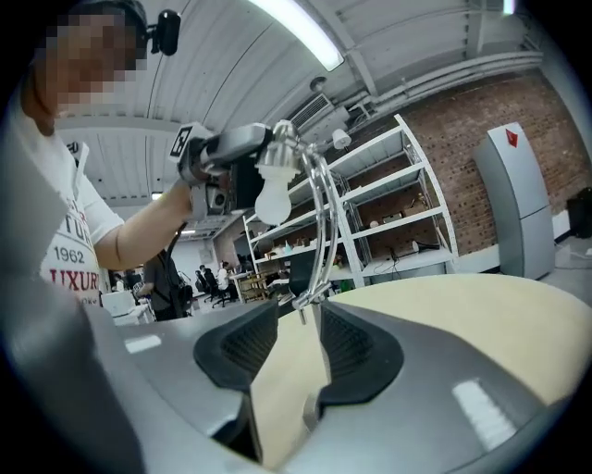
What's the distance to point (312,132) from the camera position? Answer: 170.1 centimetres
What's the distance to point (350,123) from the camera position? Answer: 167.7 centimetres
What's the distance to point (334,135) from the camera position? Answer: 137.7 centimetres
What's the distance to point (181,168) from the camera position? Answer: 14.6 centimetres
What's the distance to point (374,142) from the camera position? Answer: 112.9 centimetres
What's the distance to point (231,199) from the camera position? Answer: 21.0 centimetres
